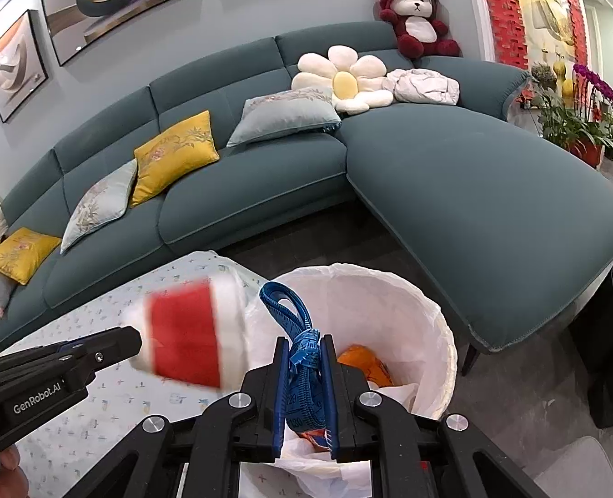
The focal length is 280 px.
**Question:** how far away is the surface at [432, 309] from the camera in this shot
I need it in centimetres.
**Answer:** ~28.4 centimeters

**Question:** how far away is the surface at [423, 102] from the camera in this shot
I need it in centimetres.
**Answer:** ~110.8 centimeters

**Question:** how far away is the surface at [234, 268] from the camera in this shot
I need it in centimetres.
**Answer:** ~50.9 centimeters

**Question:** how far away is the surface at [325, 274] from the camera in this shot
I need it in centimetres.
**Answer:** ~35.9 centimeters

**Question:** how far away is the surface at [197, 100] from the camera in this shot
I need it in centimetres.
**Answer:** ~123.1 centimeters

**Question:** how far away is the surface at [96, 228] from the camera in this shot
I need it in centimetres.
**Answer:** ~94.6 centimeters

**Question:** Report the depth value at the surface at [196, 292]. I need it in centimetres.
**Answer:** ~16.9 centimeters

**Question:** What's the length of the vector from the surface at [432, 309] to the surface at [96, 228]? I need it in centimetres.
**Answer:** ~122.4 centimeters

